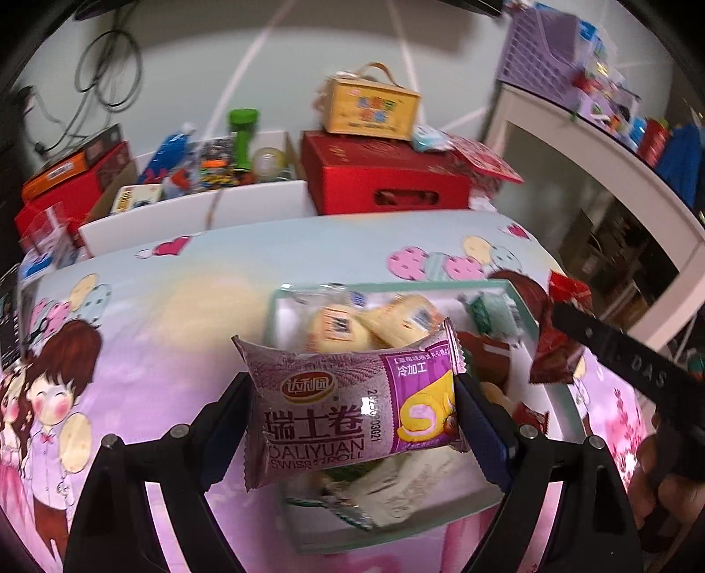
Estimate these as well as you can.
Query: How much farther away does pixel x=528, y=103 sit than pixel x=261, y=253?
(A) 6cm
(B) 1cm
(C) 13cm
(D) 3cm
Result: (C)
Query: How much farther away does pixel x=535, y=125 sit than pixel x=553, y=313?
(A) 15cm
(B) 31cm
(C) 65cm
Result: (B)
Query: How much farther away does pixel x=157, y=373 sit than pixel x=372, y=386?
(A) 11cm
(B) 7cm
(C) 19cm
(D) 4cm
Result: (A)
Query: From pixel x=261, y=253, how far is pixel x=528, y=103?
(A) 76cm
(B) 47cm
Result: (A)
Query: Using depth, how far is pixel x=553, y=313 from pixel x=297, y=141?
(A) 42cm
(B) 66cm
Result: (B)
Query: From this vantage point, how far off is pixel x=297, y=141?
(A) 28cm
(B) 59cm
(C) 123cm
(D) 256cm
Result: (B)
